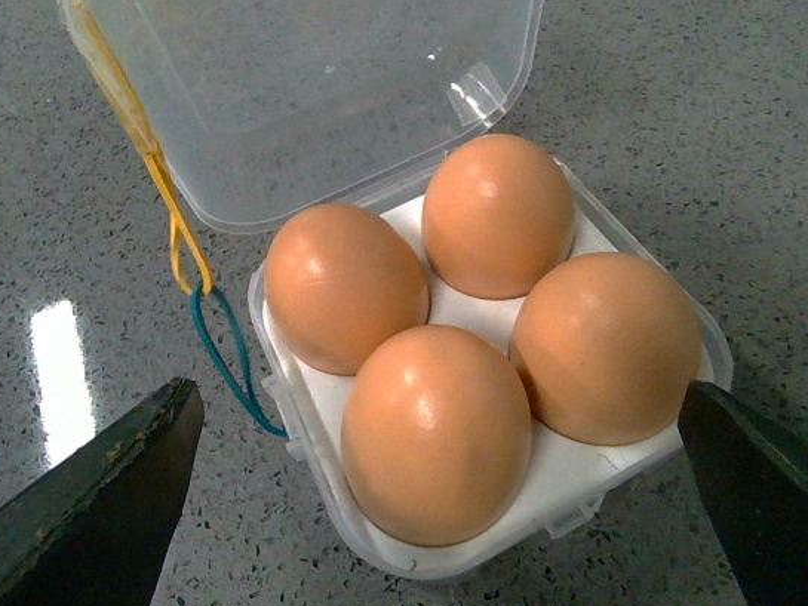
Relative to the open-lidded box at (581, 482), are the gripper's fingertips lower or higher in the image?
The gripper's fingertips are higher in the image.
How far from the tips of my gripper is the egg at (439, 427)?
Around 1.5 centimeters, I'd say.
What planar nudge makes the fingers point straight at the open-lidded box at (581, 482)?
Jog 3.4 centimeters right and 3.2 centimeters down.
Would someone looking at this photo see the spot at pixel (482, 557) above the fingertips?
No.
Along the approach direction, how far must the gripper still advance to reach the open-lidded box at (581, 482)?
Close to 0.9 centimeters.
